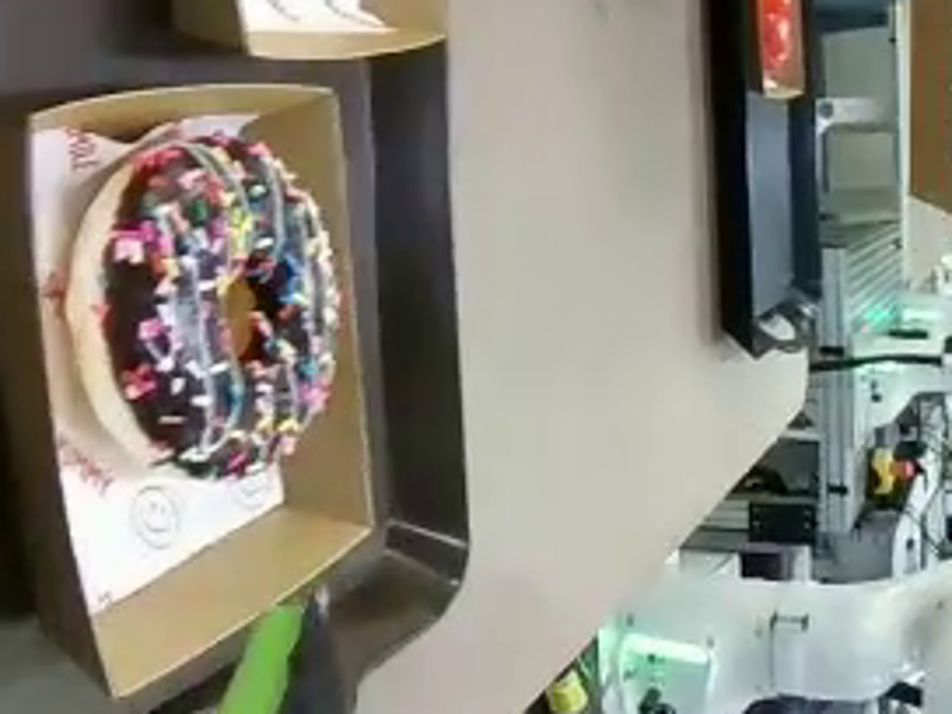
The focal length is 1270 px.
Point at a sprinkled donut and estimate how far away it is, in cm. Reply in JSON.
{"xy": [201, 386], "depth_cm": 30.2}
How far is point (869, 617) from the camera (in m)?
1.133
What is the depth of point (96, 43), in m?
0.326
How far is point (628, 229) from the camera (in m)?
0.753
